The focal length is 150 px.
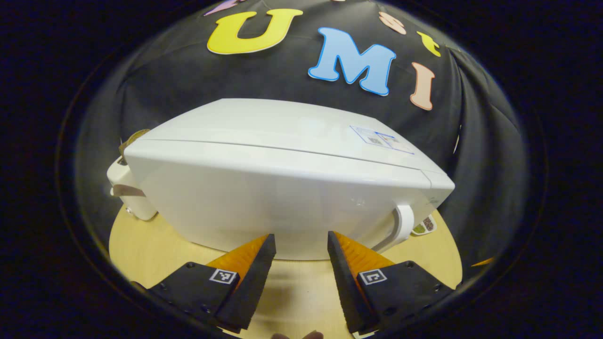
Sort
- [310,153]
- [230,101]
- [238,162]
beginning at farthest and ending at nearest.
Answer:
1. [230,101]
2. [310,153]
3. [238,162]

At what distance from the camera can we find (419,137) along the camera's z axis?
64.3 centimetres

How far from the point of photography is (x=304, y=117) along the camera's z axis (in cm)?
21.7

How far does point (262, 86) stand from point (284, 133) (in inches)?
18.43

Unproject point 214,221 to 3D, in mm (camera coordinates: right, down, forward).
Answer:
(-105, 68, 151)

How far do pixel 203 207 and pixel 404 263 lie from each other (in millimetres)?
188

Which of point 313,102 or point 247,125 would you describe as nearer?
point 247,125

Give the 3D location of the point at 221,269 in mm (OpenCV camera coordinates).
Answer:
(-53, 74, 70)

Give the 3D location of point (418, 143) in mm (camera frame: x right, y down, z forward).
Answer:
(686, -190, 669)

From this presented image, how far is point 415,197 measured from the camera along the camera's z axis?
0.430 ft

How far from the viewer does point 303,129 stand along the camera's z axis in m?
0.170

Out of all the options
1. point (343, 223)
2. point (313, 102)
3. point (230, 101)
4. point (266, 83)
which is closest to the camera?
point (343, 223)

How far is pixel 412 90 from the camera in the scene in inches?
18.84

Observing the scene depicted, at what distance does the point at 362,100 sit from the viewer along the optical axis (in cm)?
54.7

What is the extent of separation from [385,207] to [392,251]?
298mm

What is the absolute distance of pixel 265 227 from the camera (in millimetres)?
154

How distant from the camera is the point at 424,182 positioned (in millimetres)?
123

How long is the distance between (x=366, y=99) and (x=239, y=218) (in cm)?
67.5

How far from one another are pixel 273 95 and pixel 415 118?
0.717 m

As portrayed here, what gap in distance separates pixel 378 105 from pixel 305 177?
66.8 cm

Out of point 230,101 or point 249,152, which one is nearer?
point 249,152

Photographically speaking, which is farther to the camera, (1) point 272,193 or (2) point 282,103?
(2) point 282,103

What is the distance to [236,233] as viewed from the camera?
16.8cm
